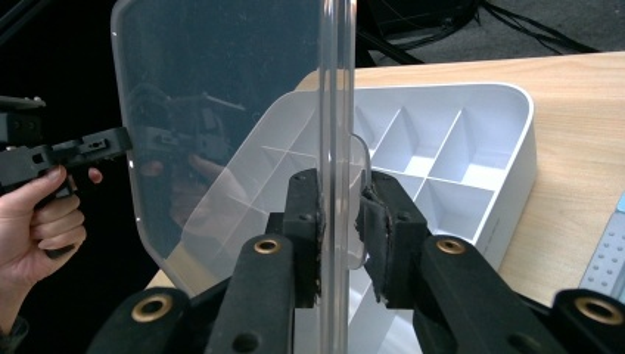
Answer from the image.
<question>Depth to the spot at (x=320, y=251), please. I need it in m.</question>
<answer>0.083</answer>
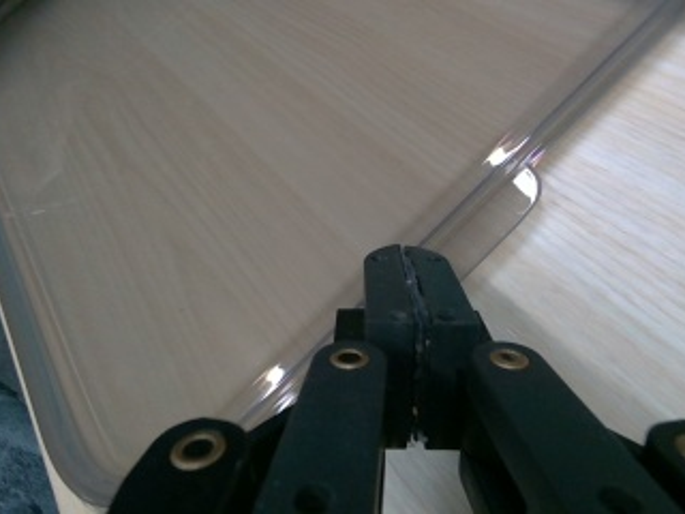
<question>Depth to the spot at (x=283, y=37), please. I need it in m.</question>
<answer>0.174</answer>
